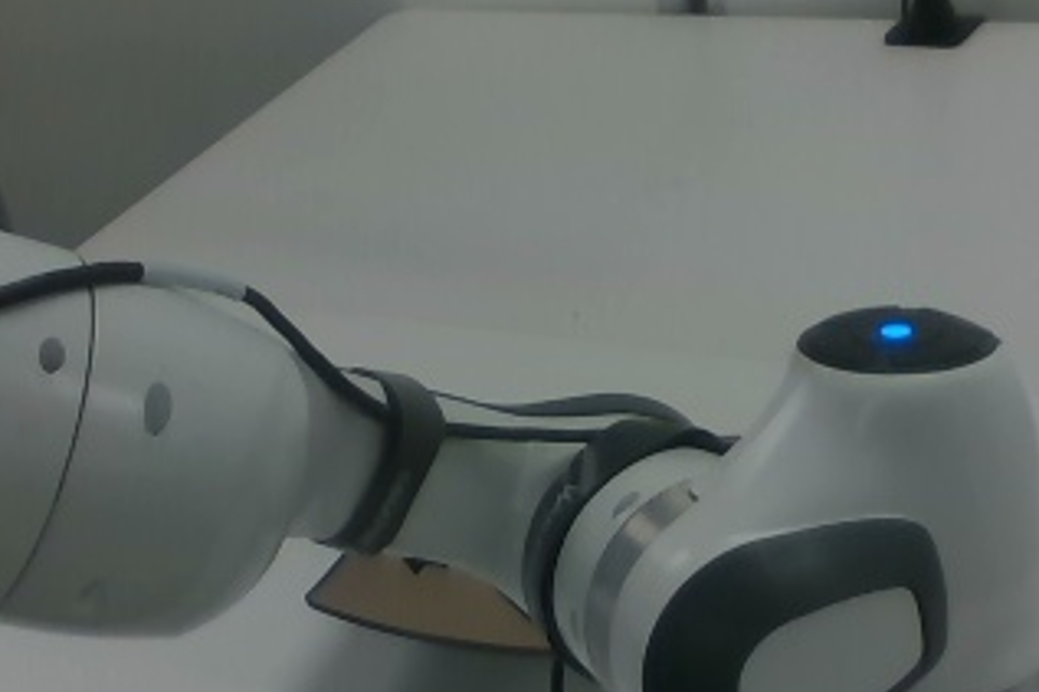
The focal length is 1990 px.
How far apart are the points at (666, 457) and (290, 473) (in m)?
0.181
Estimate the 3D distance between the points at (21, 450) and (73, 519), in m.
0.023
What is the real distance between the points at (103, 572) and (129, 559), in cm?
0.8
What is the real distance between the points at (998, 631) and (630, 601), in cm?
13.8
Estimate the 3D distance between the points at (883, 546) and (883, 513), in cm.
1.2
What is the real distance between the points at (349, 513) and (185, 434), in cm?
16.5
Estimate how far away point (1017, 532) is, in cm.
69.0
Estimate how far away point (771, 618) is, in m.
0.646
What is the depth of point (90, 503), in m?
0.533
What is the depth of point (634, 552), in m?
0.677
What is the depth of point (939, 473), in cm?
67.2
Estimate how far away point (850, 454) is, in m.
0.666
